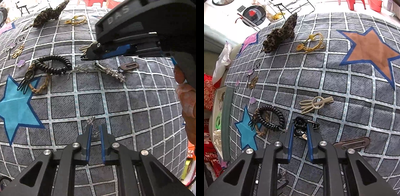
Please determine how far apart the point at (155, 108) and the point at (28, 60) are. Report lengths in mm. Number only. 277
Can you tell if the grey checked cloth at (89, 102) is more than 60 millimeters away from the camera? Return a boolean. True
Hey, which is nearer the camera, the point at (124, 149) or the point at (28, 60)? point at (124, 149)
